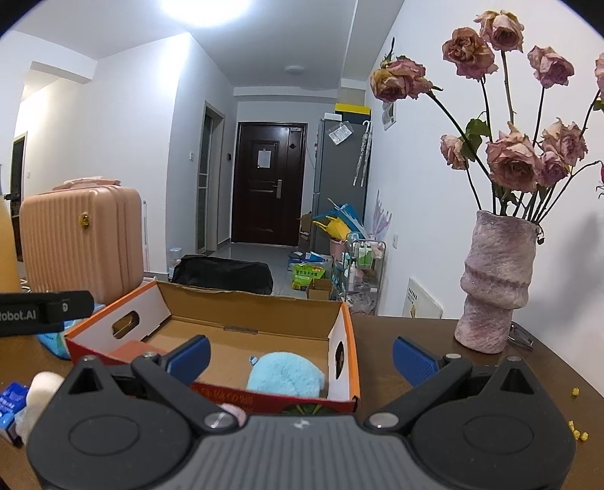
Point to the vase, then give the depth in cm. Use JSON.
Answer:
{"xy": [495, 290], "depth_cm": 37.3}

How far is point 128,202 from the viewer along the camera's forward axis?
455 millimetres

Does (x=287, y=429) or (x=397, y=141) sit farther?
(x=397, y=141)

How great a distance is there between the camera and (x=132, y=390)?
7.4cm

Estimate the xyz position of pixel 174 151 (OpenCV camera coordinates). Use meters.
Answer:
(-1.298, -1.226, 2.460)

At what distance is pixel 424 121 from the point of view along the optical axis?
1.22 metres

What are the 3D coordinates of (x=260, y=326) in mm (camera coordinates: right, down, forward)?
(-68, 88, 447)

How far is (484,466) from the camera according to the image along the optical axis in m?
0.04

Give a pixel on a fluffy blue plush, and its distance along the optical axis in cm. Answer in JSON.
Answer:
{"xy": [285, 379], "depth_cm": 28.9}

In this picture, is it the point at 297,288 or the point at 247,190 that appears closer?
the point at 297,288

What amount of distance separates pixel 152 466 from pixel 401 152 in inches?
76.16

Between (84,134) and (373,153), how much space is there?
10.732 feet

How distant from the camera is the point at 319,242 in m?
3.01

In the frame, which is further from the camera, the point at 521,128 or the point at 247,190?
the point at 247,190

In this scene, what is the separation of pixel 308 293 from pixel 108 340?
1886 mm

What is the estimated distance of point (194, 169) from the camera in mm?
3041

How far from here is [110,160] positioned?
231.8 cm

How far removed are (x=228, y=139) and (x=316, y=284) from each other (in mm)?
3073

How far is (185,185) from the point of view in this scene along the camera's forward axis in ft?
9.41

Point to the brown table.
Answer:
(408, 332)
